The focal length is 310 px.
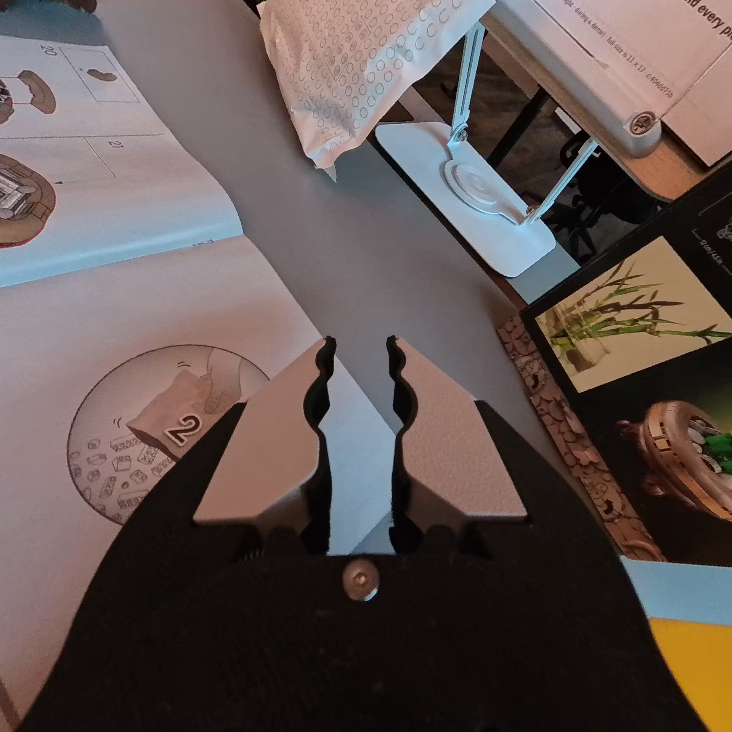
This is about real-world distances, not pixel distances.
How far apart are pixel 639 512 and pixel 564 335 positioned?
0.126 metres

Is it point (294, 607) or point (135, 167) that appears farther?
point (135, 167)

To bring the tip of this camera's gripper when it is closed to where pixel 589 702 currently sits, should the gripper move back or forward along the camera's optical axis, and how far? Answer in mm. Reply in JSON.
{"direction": "back", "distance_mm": 115}

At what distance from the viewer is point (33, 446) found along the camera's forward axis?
0.404 feet

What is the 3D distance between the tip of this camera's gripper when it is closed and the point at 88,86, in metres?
0.266

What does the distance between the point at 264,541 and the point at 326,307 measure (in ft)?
0.537

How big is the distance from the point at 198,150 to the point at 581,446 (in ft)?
1.163

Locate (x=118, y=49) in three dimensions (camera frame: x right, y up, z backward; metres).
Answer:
(-0.191, 0.244, -0.237)

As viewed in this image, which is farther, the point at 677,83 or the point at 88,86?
the point at 88,86

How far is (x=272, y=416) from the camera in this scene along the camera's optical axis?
0.292 feet

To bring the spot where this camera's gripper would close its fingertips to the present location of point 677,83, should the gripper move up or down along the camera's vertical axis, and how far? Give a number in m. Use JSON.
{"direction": "up", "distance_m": 0.154}

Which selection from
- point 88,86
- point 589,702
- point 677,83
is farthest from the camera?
point 88,86

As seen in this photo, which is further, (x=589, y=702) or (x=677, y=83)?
(x=677, y=83)

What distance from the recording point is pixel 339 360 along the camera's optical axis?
19.7 cm

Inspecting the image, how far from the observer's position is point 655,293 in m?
0.178

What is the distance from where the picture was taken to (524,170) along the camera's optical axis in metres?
2.468

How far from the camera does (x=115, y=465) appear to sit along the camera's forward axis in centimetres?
13.1

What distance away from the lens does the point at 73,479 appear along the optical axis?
0.406ft

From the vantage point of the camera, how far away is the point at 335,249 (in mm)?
237

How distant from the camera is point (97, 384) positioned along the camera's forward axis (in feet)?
0.460

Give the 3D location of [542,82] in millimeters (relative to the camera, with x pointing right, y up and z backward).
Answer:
(128, 205, -222)

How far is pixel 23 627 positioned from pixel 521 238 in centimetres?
45.8

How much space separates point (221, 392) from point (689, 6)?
339 millimetres

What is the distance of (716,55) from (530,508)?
28.5 centimetres

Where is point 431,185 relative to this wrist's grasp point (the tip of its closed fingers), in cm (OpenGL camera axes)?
(7.1, 18.1, -17.7)

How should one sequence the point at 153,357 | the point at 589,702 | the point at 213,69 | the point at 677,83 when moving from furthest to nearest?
the point at 213,69 > the point at 677,83 > the point at 153,357 > the point at 589,702

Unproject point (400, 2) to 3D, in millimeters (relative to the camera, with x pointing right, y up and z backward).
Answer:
(23, 235, -199)
